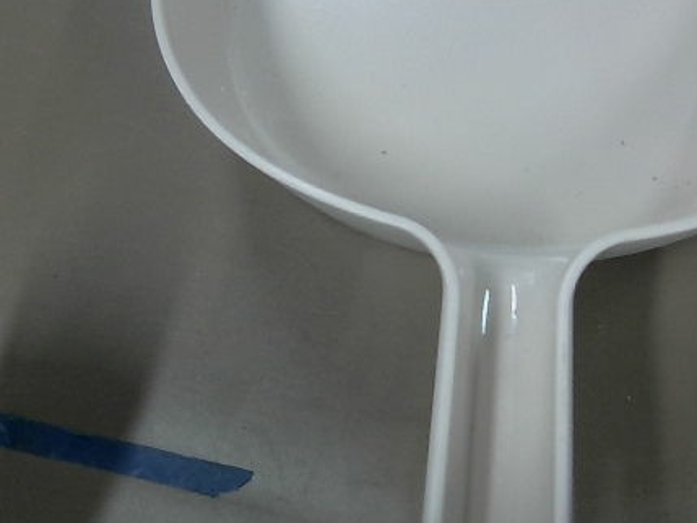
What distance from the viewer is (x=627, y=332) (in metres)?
0.23

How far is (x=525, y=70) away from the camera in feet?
0.82

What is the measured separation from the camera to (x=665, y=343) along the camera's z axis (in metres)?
0.22

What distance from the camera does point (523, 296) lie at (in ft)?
0.54

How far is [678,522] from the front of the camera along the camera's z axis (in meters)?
0.21

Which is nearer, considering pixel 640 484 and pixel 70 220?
pixel 640 484

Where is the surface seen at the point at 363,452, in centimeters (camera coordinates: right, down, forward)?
(0.4, 5.8, 23.0)

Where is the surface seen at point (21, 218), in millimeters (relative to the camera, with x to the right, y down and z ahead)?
(-110, -14, 269)

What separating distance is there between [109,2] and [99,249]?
0.09 meters

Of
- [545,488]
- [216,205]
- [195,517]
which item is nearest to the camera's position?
[545,488]

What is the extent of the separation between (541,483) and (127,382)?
0.15 m

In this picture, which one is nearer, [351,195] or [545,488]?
[545,488]

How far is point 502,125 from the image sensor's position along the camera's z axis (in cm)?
24.7

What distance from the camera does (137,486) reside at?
239mm

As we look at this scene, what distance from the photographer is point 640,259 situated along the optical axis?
23.0 cm

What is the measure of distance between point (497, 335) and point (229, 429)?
4.26 inches

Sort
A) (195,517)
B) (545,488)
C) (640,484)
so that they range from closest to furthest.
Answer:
(545,488) → (640,484) → (195,517)

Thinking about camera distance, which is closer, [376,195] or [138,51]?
[376,195]

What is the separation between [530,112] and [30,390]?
18.6cm

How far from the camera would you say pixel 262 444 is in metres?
0.24

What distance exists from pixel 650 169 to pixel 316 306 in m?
0.12

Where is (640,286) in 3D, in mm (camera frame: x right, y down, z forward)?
(91, 8, 227)

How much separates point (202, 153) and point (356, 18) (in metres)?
0.07
